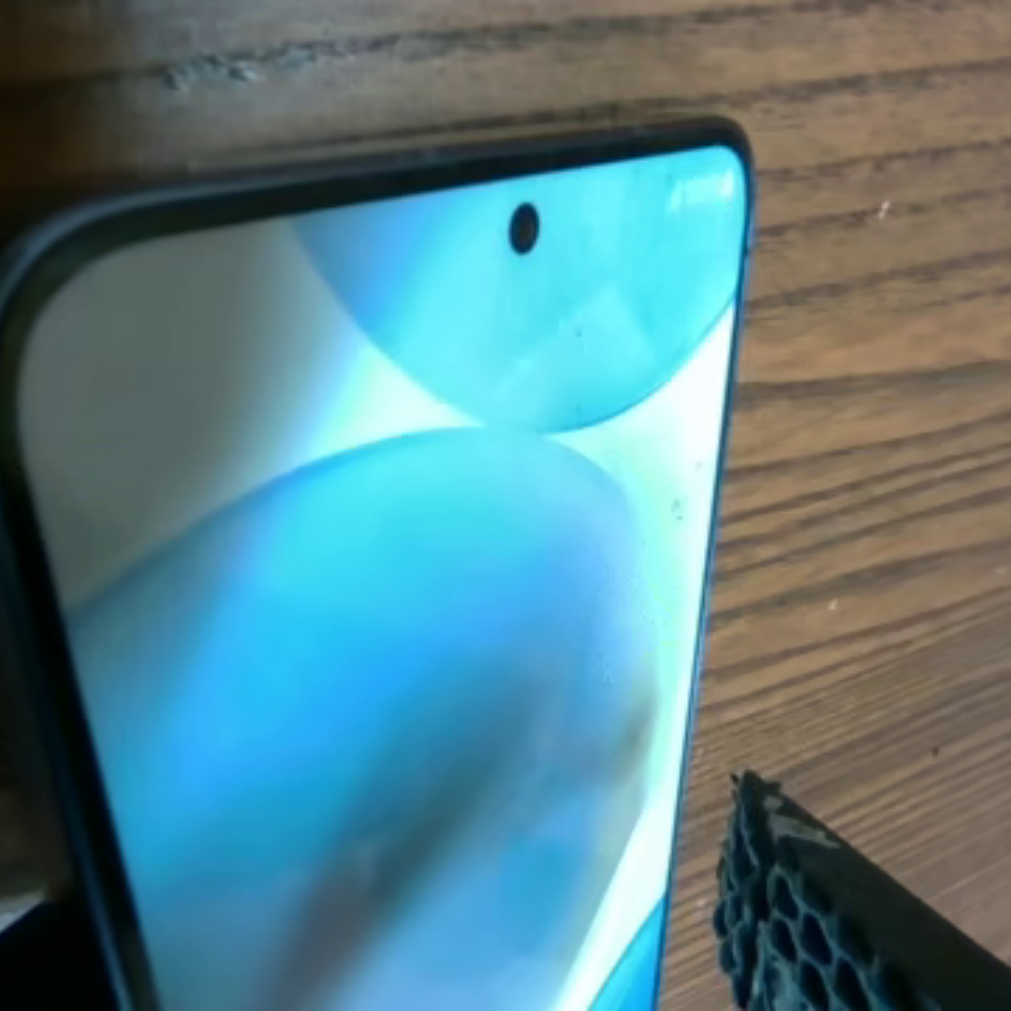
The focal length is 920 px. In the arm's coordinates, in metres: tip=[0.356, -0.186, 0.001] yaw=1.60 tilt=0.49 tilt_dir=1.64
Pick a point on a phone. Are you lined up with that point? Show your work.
Phone: at (338, 383)
Going straight down, the gripper lands at: (478, 821)
Error right in the image: about -0.012 m
Error up in the image: about 0.049 m
Image right, in the arm's axes = (cos(yaw), sin(yaw)) = (cos(1.60), sin(1.60)) = (-0.029, 1.000)
Image up, in the arm's axes = (-sin(yaw), cos(yaw)) = (-1.000, -0.029)
Move = error right * image right + error up * image up = -0.012 * (-0.029, 1.000) + 0.049 * (-1.000, -0.029) = (-0.049, -0.013) m
Target = tip + move = (0.356, -0.186) + (-0.049, -0.013) = (0.307, -0.199) m
Distance to move = sqrt((-0.049)^2 + (-0.013)^2) = 0.051 m
Lined up (within 0.02 m)? 0.051 >= 0.02, so no
